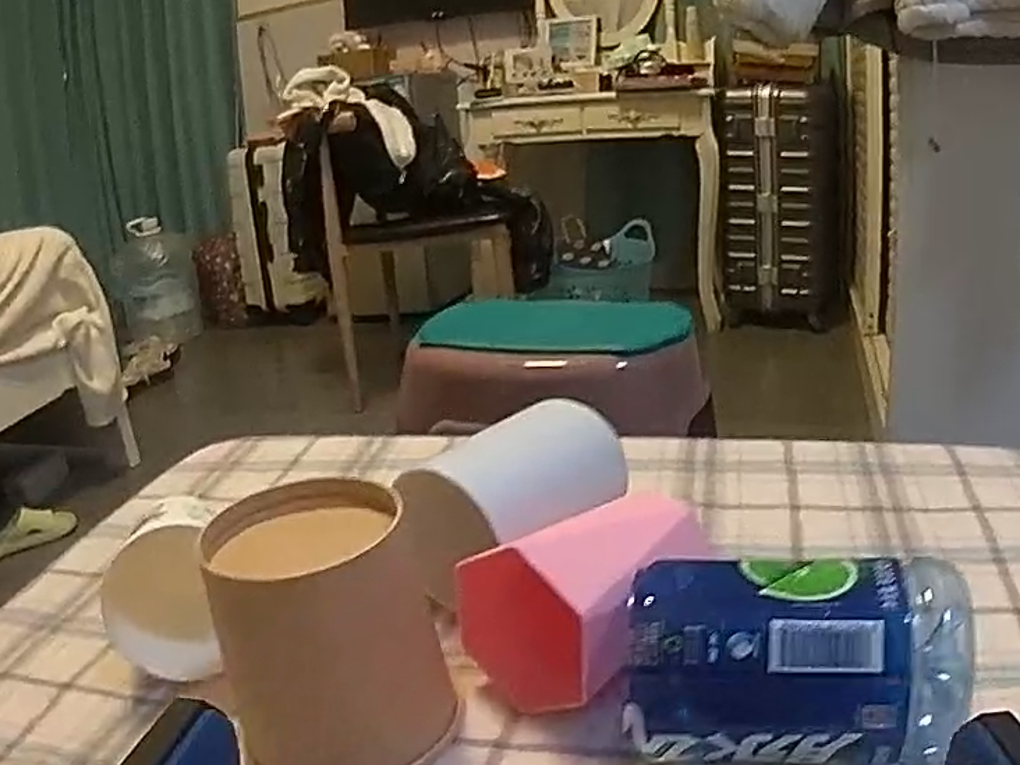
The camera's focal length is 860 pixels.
Is the blue bottle seen at (778,662)'s width under 10 centimetres? Reply YES or NO. -> YES.
Out of the blue bottle seen at (778,662) and the plain white cup seen at (553,461), which one is the farther away? Reply in plain English. -> That's the plain white cup.
what is distance of the brown paper cup seen at (336,675) to the camera
Reply in plain English. -> The brown paper cup seen at (336,675) sits about 25.9 centimetres away.
